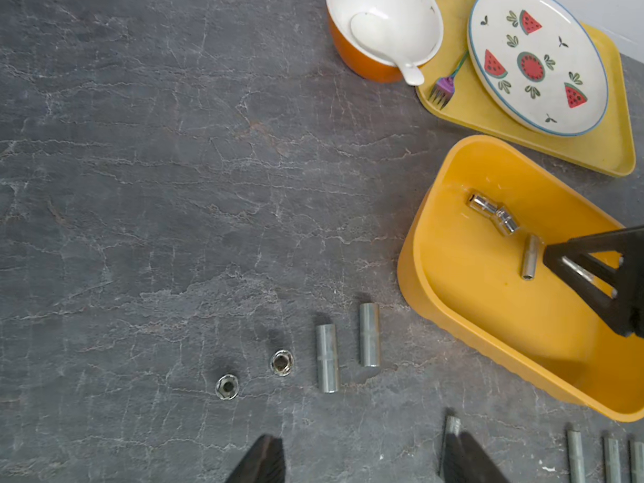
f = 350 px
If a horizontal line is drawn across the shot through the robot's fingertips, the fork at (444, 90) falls above it.
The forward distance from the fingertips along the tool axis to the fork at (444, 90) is 35.9cm.
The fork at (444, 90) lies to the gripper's right.
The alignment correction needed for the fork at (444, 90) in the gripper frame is 9.0cm right and 5.7cm up.
